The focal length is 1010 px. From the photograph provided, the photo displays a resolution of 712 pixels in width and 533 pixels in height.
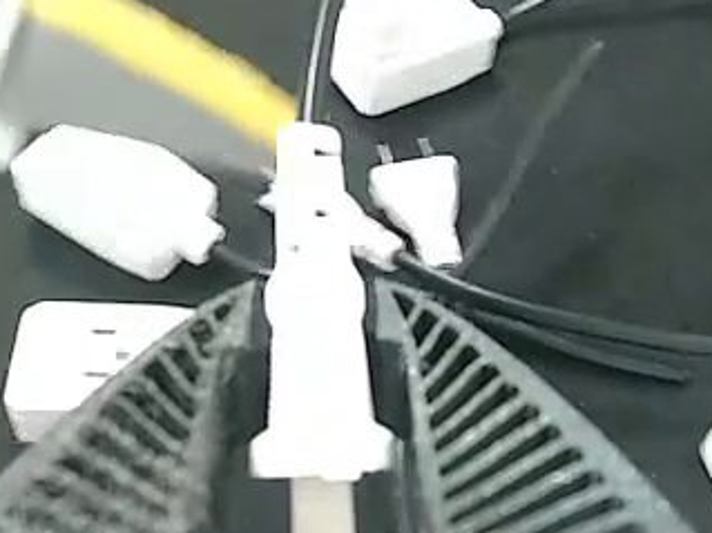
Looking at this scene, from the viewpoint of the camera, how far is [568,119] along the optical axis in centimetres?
31.3

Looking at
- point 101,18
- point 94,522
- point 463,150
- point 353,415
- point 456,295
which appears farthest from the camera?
point 463,150

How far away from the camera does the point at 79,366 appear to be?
0.24 meters

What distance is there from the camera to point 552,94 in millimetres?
319

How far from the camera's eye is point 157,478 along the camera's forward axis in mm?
99

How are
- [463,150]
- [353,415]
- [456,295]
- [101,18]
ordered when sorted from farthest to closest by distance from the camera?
[463,150]
[456,295]
[101,18]
[353,415]

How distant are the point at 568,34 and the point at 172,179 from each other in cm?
14.6

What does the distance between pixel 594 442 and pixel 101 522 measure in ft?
0.15

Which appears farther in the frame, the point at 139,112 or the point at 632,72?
the point at 632,72

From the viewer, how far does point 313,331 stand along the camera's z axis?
5.00 inches

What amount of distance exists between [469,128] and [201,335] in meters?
0.20

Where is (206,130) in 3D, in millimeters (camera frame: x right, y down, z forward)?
(-26, -24, 178)

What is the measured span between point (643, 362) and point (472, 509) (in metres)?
0.18

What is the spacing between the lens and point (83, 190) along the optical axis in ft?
0.90

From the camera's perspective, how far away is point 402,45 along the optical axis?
11.98 inches

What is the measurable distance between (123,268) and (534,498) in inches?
8.08

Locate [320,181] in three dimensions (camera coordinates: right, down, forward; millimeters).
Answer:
(-5, -13, 149)

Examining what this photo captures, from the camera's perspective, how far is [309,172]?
0.15 metres

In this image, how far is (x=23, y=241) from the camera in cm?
29.1

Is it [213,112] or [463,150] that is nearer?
[213,112]

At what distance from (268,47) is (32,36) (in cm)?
18.3

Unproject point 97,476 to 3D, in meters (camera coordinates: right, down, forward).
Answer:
(-0.024, 0.019, 0.098)

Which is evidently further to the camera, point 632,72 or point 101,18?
point 632,72
